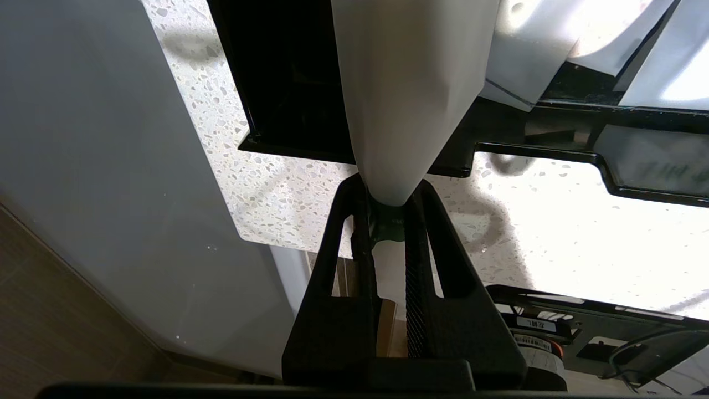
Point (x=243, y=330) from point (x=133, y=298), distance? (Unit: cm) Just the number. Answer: 41.8
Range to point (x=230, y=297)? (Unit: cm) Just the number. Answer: 102.6
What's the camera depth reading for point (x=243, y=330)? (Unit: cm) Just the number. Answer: 115.0
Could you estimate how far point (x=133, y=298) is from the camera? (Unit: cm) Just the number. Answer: 123.3
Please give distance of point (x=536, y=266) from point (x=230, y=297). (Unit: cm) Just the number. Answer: 95.0
